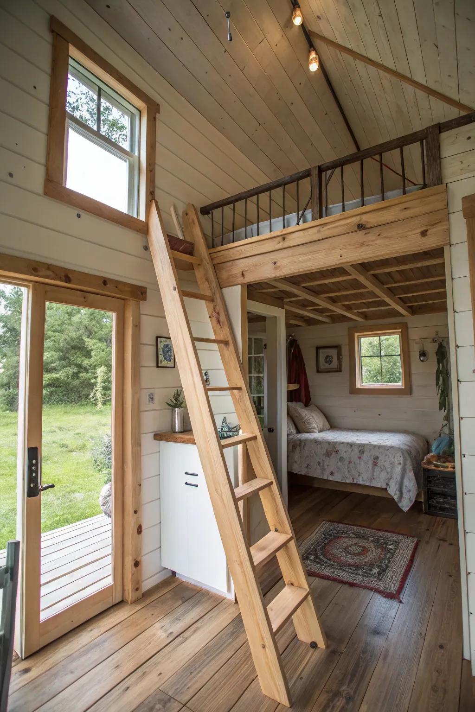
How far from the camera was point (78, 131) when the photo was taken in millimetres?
2416

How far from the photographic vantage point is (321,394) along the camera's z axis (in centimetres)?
605

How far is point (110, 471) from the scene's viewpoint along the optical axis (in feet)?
8.32

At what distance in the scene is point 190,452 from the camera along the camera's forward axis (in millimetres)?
2602

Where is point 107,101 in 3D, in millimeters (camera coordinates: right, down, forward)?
(-943, -1855, 2648)

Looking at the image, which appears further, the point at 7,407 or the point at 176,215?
the point at 176,215

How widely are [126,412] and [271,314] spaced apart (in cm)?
191

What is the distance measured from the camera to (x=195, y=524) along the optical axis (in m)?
2.58

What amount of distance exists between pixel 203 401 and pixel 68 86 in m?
2.24

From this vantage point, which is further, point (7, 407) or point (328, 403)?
point (328, 403)

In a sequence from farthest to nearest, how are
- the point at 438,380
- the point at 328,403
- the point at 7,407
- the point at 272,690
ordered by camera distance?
1. the point at 328,403
2. the point at 438,380
3. the point at 7,407
4. the point at 272,690

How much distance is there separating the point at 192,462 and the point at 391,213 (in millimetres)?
2053

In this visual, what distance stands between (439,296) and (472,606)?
11.4ft

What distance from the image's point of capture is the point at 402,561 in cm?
301

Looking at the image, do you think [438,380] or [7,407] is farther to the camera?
[438,380]

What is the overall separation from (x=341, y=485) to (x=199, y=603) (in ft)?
9.56

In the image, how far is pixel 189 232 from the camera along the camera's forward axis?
10.0 feet

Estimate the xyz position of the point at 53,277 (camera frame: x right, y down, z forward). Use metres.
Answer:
(-1.08, -0.46, 2.14)

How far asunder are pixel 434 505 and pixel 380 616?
2.13 m

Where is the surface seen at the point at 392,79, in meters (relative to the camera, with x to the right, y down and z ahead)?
(1.47, -2.62, 3.44)

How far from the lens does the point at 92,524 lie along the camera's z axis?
7.87 feet

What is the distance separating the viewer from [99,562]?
2.41 meters

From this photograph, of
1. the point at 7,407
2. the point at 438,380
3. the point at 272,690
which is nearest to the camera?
the point at 272,690
